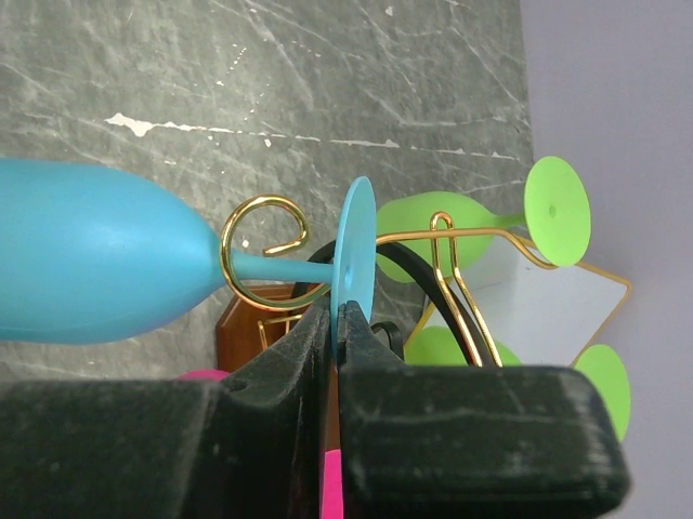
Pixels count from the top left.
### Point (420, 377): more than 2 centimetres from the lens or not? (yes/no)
yes

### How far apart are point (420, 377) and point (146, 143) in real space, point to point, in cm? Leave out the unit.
42.8

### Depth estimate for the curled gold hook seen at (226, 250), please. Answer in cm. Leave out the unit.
16.3

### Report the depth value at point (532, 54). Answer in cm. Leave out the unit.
68.1

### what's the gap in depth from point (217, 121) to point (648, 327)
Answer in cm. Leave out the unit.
12.2

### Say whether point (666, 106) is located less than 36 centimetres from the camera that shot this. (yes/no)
no

